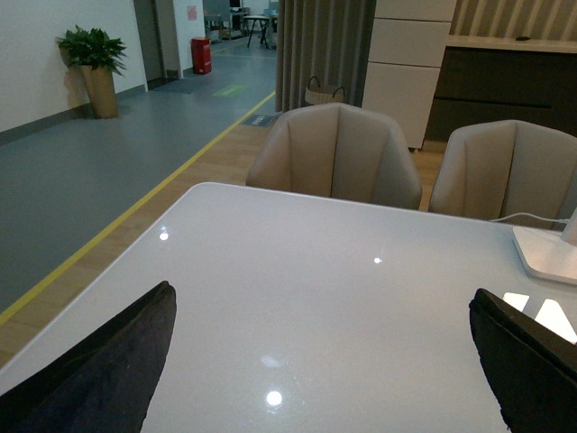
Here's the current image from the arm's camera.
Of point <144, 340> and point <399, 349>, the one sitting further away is point <399, 349>.
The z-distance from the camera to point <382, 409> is 41.5 centimeters.
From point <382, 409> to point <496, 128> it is 73.0 centimeters.
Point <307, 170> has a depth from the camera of 93.7 centimeters.
